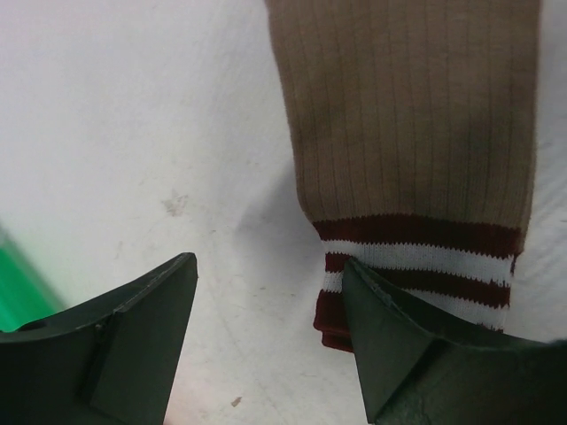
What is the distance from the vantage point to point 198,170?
174mm

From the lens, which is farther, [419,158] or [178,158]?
[178,158]

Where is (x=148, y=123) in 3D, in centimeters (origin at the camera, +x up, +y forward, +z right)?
(4.8, 17.9, -6.9)

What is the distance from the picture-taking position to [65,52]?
0.19m

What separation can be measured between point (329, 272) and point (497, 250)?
0.206ft

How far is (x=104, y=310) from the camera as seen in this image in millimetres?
81

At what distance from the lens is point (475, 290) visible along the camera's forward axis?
0.12 metres

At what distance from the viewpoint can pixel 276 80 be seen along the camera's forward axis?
141 mm

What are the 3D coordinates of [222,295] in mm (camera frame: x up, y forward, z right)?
(-44, 194, -33)

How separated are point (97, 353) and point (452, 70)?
124mm

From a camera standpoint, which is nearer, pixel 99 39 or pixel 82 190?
pixel 99 39

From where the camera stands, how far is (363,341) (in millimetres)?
109

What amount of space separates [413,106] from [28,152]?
24.9cm

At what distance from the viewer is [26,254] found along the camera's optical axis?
0.28 metres

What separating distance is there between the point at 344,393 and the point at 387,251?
8.9 cm

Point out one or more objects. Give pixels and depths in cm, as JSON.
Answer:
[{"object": "sock", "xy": [407, 116], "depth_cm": 12.0}]

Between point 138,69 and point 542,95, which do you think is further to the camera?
point 138,69

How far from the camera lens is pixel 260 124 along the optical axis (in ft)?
0.49
